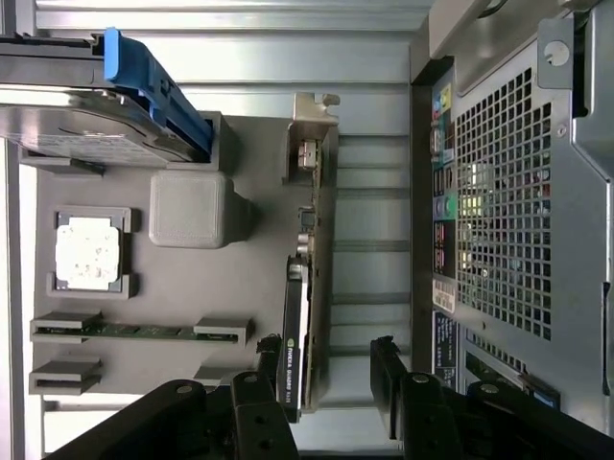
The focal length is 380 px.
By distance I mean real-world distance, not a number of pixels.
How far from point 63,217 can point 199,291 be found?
0.107 m

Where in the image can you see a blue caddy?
(133,67)

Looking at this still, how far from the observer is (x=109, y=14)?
0.917 feet

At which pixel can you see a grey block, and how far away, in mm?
(193, 210), 137 mm

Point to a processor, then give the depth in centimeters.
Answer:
[89,251], 25.9 centimeters

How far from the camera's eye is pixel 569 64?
130 mm

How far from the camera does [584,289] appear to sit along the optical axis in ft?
0.413

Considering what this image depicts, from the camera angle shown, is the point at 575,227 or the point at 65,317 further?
the point at 65,317

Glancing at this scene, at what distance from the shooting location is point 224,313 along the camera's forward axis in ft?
0.911

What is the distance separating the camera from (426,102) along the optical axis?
26.5 centimetres

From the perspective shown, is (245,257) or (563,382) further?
(245,257)

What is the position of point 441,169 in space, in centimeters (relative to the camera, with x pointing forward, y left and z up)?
(25.0, -9.0, 4.4)

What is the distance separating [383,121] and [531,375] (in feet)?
0.640

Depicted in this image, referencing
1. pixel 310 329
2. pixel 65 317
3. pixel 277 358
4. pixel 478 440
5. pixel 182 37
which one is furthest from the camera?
pixel 182 37

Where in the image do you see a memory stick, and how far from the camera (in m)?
(135, 331), 0.260 m

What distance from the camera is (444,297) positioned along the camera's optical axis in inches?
9.74

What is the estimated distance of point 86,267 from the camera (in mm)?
260

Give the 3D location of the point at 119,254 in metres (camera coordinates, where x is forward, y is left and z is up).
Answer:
(0.261, 0.130, -0.014)

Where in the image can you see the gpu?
(305, 317)

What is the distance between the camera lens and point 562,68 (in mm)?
130

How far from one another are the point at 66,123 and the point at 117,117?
0.028 metres

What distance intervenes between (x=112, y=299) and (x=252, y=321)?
3.91 inches
